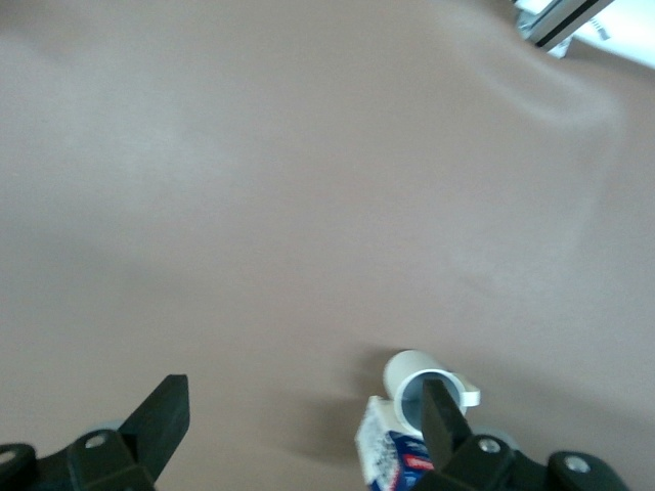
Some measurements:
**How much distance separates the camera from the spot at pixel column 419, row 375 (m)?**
0.503

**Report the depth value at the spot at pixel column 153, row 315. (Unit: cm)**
55.1

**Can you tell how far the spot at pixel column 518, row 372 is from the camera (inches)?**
22.7

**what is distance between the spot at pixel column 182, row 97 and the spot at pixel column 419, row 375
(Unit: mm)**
489

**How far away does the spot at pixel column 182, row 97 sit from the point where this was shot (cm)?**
54.4

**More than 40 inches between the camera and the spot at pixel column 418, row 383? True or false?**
False

